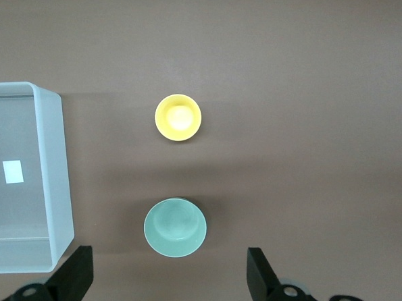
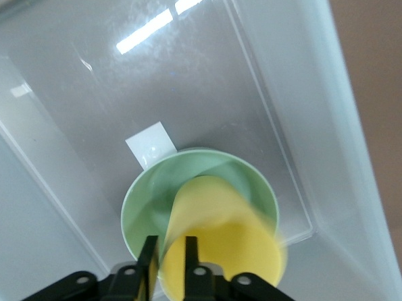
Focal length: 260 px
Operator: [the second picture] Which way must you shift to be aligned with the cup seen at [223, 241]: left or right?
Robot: right
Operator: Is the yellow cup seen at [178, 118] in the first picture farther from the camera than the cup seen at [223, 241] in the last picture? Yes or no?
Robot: yes
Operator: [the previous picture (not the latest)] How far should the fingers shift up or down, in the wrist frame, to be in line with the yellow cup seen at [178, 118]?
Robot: 3.9 inches up
